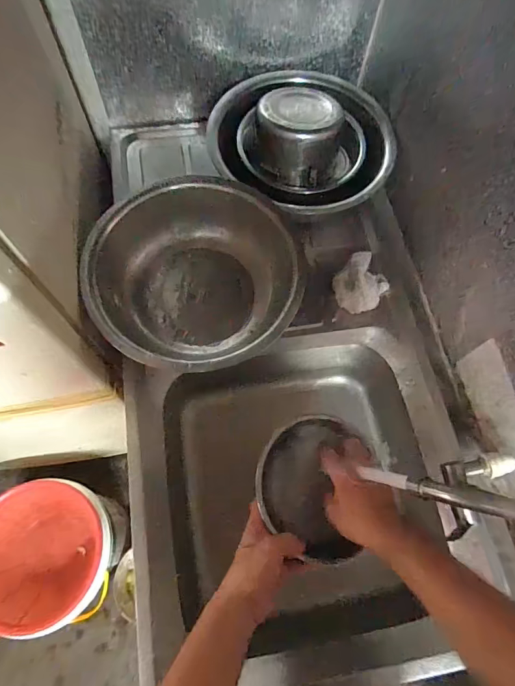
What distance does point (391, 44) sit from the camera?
726mm

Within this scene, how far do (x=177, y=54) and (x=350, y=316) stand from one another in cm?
58.9

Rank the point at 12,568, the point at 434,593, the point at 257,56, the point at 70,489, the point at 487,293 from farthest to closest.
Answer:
the point at 70,489, the point at 12,568, the point at 257,56, the point at 487,293, the point at 434,593

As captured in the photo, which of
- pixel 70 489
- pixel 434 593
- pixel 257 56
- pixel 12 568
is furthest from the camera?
pixel 70 489

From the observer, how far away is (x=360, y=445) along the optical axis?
0.562 meters

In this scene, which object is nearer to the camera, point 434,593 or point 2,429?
point 434,593

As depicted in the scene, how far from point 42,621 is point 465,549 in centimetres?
98.3

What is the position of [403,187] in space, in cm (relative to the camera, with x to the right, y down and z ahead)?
(27.4, -29.2, 75.8)

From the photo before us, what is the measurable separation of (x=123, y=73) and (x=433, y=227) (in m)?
0.646

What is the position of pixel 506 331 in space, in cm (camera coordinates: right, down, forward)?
(33.2, -1.5, 53.8)

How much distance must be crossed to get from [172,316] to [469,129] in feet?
1.748

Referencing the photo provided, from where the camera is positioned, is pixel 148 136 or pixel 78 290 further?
pixel 148 136

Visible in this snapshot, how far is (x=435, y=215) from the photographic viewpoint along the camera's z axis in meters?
0.670

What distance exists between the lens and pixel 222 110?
75.8 centimetres

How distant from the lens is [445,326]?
0.687 metres

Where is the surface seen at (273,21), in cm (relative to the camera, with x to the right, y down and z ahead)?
(2.9, -58.8, 73.8)

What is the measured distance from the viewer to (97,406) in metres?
1.215

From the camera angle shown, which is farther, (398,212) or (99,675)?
(99,675)

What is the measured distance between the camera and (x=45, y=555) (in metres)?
1.039

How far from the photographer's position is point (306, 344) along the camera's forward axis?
811 millimetres

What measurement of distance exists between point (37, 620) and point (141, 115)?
1.196 m

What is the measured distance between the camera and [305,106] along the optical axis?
719 mm

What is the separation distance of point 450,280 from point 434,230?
3.68 inches
